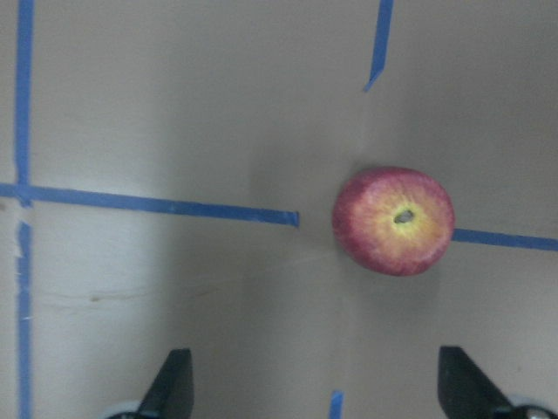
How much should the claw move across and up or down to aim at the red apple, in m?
0.055 to the right, 0.043 up
